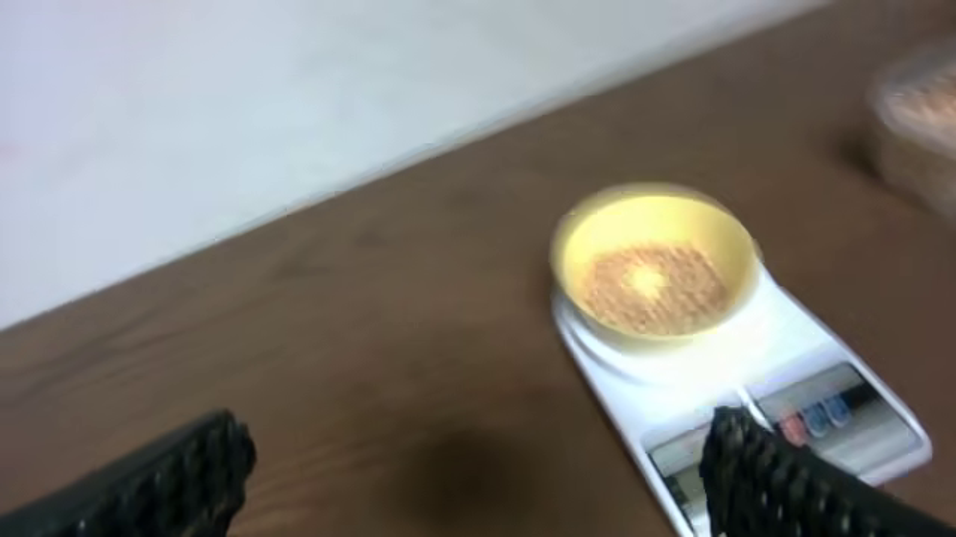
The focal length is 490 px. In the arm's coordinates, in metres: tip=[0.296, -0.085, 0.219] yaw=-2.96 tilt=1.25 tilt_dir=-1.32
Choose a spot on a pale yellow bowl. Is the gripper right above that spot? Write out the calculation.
Pale yellow bowl: pixel (632, 215)
Where the gripper would land: below the picture
Offset right in the picture ≈ 0.080 m
Offset up in the picture ≈ 0.226 m
Picture right, in the arm's axes = (cos(yaw), sin(yaw)) = (cos(-2.96), sin(-2.96)) = (-0.984, -0.181)
Picture up, in the arm's axes = (-sin(yaw), cos(yaw)) = (0.181, -0.984)
Move = offset right × picture right + offset up × picture up = 0.080 × (-0.984, -0.181) + 0.226 × (0.181, -0.984) = (-0.038, -0.237) m
New position = tip + move = (0.296, -0.085) + (-0.038, -0.237) = (0.258, -0.322) m
Length of the move = √((-0.038)² + (-0.237)²) = 0.240 m
Lined up (within 0.02 m)? 0.240 ≥ 0.02, so no
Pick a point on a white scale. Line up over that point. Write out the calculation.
White scale: pixel (771, 364)
Where the gripper would land: below the picture
Offset right in the picture ≈ 0.144 m
Offset up in the picture ≈ 0.124 m
Picture right, in the arm's axes = (cos(yaw), sin(yaw)) = (cos(-2.96), sin(-2.96)) = (-0.984, -0.181)
Picture up, in the arm's axes = (-sin(yaw), cos(yaw)) = (0.181, -0.984)
Move = offset right × picture right + offset up × picture up = 0.144 × (-0.984, -0.181) + 0.124 × (0.181, -0.984) = (-0.119, -0.148) m
New position = tip + move = (0.296, -0.085) + (-0.119, -0.148) = (0.177, -0.233) m
Length of the move = √((-0.119)² + (-0.148)²) = 0.190 m
Lined up to begin with (within 0.02 m)? 0.190 ≥ 0.02, so no
